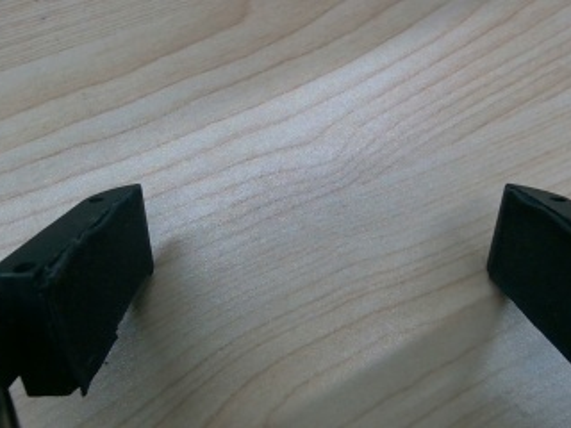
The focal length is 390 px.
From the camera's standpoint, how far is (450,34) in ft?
0.428

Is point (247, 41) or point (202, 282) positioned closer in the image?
point (202, 282)

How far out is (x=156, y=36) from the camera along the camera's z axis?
0.430ft

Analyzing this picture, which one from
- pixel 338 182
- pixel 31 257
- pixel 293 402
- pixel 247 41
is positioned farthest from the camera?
pixel 247 41

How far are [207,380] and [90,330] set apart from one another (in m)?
0.032

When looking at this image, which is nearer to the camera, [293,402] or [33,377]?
[33,377]

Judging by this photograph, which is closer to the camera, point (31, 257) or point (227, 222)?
point (31, 257)

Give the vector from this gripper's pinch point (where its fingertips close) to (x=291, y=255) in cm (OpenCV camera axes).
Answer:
(-1.1, 0.9, -1.0)

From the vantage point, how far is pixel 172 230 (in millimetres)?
105

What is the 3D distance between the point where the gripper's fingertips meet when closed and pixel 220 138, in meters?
0.040

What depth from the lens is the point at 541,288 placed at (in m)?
0.073

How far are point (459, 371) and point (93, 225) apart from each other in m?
0.086

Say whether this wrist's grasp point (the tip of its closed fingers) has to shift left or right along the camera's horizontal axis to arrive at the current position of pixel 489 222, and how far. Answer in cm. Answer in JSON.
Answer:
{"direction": "right", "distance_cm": 4.3}

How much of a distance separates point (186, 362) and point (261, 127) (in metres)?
0.068

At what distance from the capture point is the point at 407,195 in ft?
0.353

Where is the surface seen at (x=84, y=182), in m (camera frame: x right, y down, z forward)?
(-0.057, -0.009, 0.110)

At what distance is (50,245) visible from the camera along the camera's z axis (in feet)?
0.219

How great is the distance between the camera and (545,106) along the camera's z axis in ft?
0.389

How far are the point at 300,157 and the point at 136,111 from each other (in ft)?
0.173

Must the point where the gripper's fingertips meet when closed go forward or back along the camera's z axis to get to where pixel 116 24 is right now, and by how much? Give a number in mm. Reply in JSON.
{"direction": "forward", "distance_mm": 22}

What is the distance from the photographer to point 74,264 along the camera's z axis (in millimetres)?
65

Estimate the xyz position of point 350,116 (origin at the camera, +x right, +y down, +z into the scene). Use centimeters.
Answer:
(2.0, -3.0, 11.8)

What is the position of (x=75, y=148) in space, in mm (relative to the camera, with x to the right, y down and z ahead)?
(-61, -19, 115)

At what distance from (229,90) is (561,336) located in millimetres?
106

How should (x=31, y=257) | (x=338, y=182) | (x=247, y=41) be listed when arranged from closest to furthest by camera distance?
1. (x=31, y=257)
2. (x=338, y=182)
3. (x=247, y=41)

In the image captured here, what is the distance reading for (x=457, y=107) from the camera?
11.9 centimetres
